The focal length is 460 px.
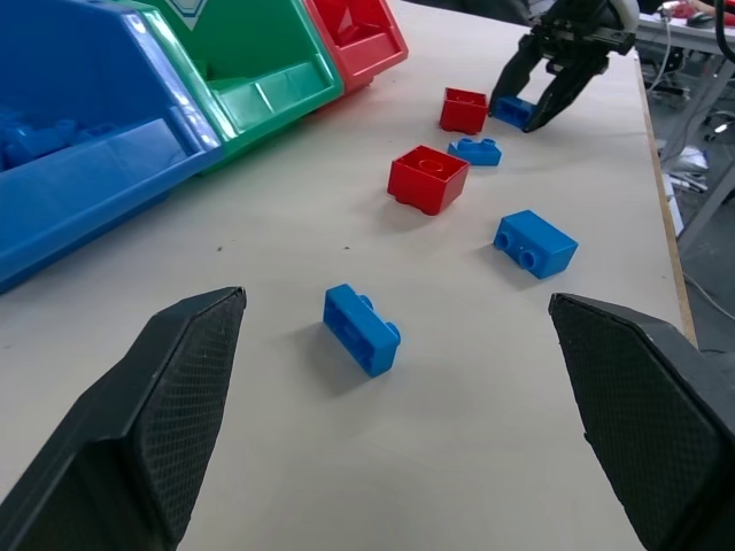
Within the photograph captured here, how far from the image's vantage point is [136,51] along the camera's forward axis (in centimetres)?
19.1

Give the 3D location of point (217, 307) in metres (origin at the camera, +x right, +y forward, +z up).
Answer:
(-0.028, 0.085, -0.006)

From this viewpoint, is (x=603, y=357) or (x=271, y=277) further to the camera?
(x=271, y=277)

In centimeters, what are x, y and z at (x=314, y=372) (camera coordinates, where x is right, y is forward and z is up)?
(-1.8, 15.4, -3.2)

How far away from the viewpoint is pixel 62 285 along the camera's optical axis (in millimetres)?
169

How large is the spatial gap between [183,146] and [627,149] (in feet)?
1.04

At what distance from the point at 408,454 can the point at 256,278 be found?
9.3 centimetres

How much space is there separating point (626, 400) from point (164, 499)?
73 mm

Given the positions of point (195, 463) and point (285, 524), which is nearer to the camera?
point (195, 463)

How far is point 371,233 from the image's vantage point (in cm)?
22.2

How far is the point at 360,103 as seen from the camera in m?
0.35

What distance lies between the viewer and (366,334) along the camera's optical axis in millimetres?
151

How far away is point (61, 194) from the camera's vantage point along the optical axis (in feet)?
0.50

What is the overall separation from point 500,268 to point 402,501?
12.5 centimetres

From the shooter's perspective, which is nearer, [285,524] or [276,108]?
[285,524]

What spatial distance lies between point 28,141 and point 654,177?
36.5 cm

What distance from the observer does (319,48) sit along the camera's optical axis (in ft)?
0.92

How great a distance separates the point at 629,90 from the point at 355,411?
49.3 centimetres

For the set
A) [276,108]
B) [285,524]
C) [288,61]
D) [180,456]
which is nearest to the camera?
[180,456]

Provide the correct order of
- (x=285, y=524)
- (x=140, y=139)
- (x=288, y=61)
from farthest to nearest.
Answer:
(x=288, y=61)
(x=140, y=139)
(x=285, y=524)

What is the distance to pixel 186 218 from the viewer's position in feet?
0.69

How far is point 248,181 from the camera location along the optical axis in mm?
243

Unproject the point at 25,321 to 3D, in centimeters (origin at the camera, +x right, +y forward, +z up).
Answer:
(-11.7, 15.3, -1.5)
